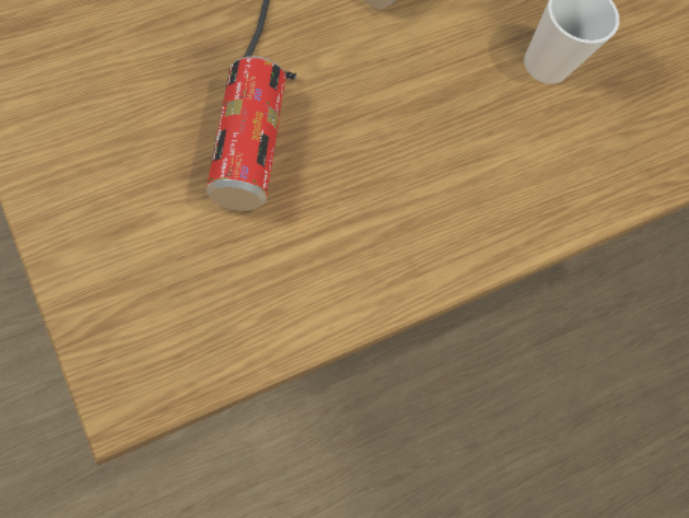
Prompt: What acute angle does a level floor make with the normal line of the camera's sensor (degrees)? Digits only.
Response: 66

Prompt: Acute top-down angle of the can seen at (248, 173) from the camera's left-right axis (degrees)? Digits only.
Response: 84

